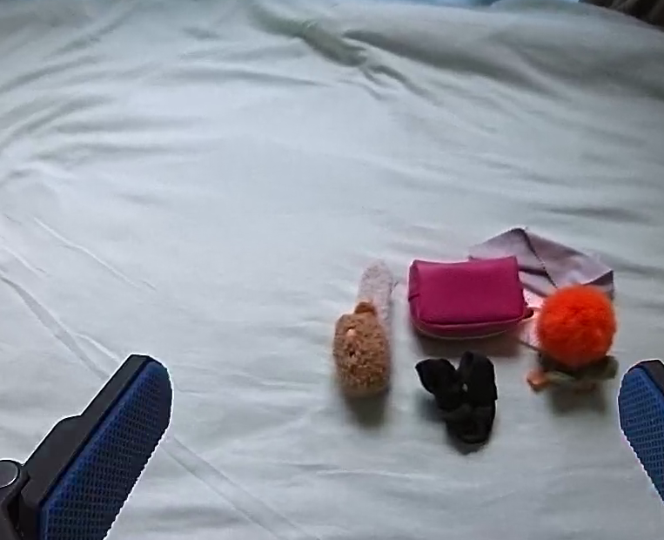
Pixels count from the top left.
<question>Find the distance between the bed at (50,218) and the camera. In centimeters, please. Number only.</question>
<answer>47.6</answer>
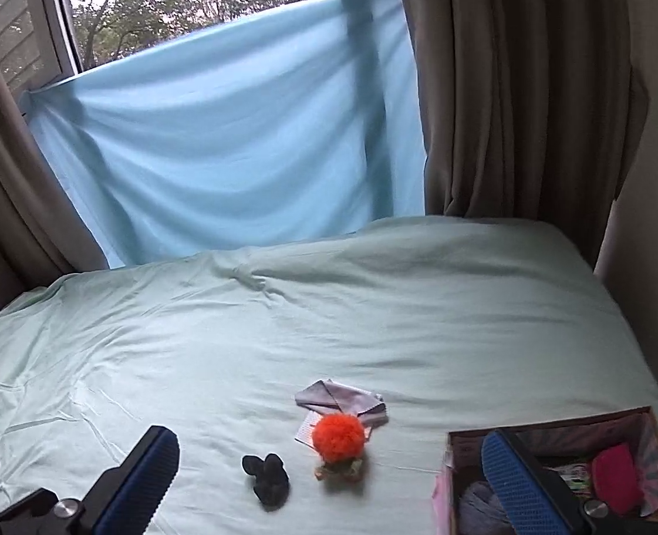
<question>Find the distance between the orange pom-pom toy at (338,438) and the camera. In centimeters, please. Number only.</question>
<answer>41.3</answer>
